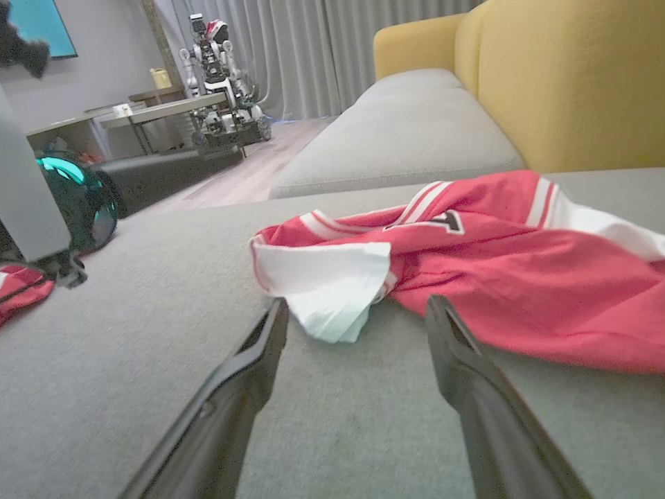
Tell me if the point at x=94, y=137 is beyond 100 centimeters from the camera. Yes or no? Yes
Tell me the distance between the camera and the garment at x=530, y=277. 20 centimeters
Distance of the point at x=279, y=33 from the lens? 342 centimeters
